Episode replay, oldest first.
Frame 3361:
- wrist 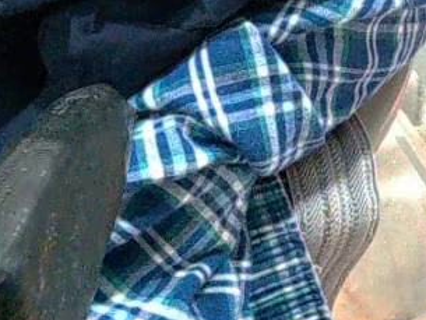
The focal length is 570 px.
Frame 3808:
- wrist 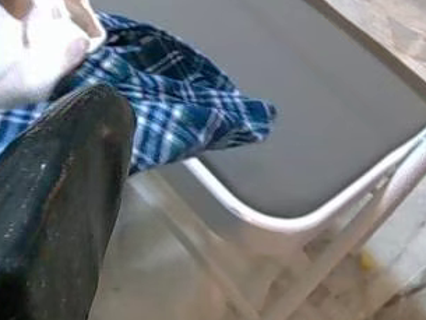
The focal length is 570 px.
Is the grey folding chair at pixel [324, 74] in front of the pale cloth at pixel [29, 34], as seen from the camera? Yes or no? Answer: No
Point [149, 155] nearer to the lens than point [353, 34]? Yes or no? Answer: Yes
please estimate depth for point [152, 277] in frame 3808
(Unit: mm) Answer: Roughly 874 millimetres
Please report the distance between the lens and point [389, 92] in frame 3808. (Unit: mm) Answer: Roughly 619 millimetres
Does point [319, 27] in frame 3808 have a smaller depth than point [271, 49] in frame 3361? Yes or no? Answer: No
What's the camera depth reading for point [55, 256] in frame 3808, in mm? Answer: Roughly 70 millimetres
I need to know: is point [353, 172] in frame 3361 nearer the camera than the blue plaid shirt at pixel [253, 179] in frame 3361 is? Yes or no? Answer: No
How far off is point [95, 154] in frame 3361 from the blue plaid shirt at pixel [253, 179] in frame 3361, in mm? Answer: Roughly 76 millimetres
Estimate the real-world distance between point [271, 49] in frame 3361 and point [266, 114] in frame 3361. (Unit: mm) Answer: Roughly 17 millimetres
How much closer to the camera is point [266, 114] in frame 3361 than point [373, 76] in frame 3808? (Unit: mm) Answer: 489 millimetres
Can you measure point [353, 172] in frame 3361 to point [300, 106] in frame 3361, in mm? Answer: Roughly 48 millimetres
